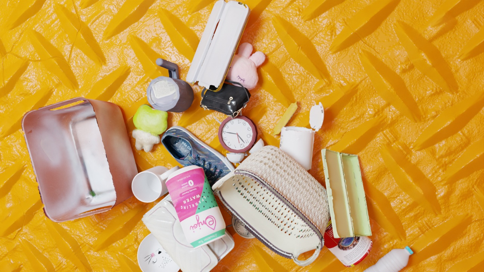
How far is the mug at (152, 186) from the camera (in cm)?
84.6
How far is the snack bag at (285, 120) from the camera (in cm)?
83.0
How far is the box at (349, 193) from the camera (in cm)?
75.3
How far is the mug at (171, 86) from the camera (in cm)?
82.2
